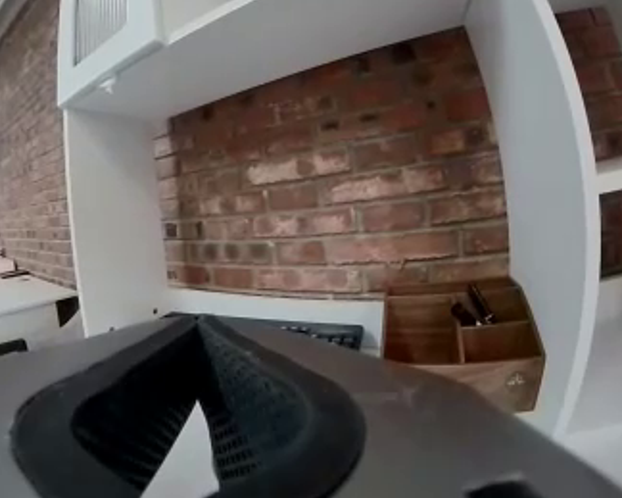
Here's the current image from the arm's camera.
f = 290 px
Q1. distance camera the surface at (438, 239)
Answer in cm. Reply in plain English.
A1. The camera sees the surface at (438, 239) at a depth of 56.0 cm.

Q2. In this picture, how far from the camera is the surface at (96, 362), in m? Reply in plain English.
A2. The estimated depth of the surface at (96, 362) from the camera is 0.068 m.

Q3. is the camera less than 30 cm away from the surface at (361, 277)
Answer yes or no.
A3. No.

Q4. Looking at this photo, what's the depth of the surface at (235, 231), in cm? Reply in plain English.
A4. From the viewpoint of this photo, the surface at (235, 231) is 67.3 cm away.

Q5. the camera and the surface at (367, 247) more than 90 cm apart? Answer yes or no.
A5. No.

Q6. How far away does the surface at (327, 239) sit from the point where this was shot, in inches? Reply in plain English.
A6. In this image, the depth of the surface at (327, 239) is roughly 24.3 in.

